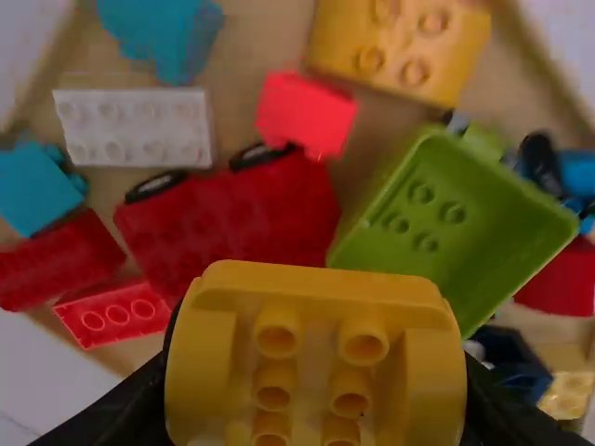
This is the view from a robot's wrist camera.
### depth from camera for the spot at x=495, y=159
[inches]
5.1

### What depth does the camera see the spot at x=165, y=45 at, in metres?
0.126

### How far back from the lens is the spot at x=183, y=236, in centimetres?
15.1

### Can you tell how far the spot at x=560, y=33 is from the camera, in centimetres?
13.1

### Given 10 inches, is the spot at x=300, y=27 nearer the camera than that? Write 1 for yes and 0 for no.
1

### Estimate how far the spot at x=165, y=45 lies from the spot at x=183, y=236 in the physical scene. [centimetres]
7.2

